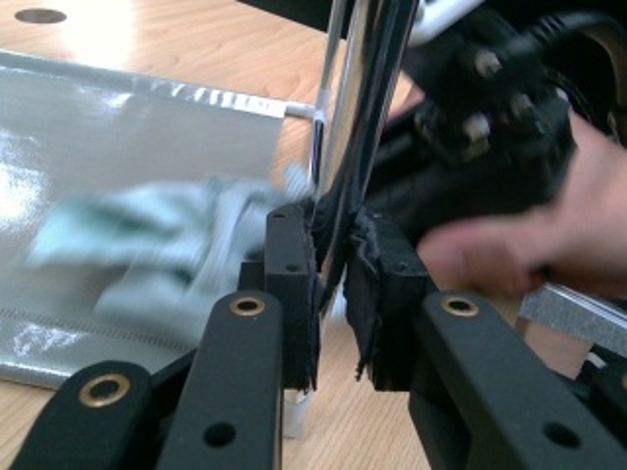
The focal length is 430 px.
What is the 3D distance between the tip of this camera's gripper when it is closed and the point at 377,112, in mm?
37

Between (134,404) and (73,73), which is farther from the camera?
(73,73)

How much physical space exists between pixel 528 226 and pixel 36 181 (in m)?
0.256

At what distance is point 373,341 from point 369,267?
0.57 inches

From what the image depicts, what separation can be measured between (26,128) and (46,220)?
10.0cm

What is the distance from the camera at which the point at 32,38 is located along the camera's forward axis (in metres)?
0.381

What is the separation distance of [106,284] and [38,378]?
5.1 centimetres

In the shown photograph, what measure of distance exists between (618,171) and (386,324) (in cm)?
15.9

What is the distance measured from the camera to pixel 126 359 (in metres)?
0.170

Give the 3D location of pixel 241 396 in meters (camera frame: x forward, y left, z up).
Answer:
(0.055, 0.009, -0.021)

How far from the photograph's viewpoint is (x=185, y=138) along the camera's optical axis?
0.302 meters

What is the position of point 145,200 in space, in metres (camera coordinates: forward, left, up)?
(0.198, 0.080, 0.016)

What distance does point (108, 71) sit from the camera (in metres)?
0.351

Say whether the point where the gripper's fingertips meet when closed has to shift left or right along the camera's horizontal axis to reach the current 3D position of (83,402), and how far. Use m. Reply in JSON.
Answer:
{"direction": "left", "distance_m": 0.032}

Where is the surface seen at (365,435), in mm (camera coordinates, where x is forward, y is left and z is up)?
(168, -20, -79)

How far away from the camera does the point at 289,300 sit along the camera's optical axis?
0.264 feet

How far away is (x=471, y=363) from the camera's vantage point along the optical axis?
0.204 feet

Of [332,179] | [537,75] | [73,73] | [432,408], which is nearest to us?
[432,408]

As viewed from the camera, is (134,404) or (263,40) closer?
(134,404)

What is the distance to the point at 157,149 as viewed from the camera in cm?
28.5

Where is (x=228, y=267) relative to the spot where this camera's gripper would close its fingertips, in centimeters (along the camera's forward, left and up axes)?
(6.8, 3.9, -1.2)

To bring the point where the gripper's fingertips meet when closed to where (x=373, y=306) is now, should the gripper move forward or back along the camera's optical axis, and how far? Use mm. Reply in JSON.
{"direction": "back", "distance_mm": 29}

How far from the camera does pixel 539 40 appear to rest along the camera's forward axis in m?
0.142

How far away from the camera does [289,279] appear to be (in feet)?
0.263

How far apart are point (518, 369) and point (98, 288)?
0.607ft

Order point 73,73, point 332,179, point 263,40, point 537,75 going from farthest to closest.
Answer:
point 263,40 > point 73,73 > point 537,75 > point 332,179

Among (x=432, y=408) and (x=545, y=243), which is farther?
(x=545, y=243)
